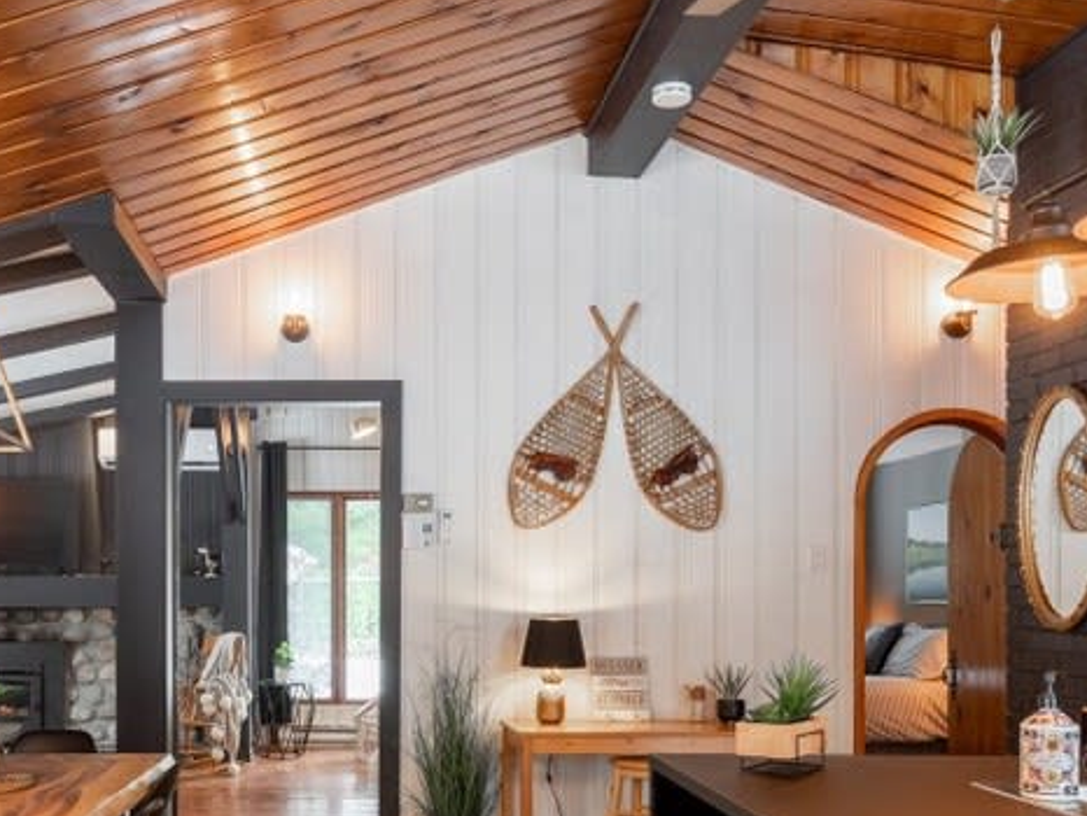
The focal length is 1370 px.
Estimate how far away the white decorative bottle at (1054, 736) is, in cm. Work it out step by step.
Endpoints: (1049, 672), (1049, 801)
Real size ≈ 23.1 cm
Size in the image = 801 − 672 = 129 px
Depth = focal length × real size / size in the image = 1370 × 23.1 / 129 = 245.3 cm
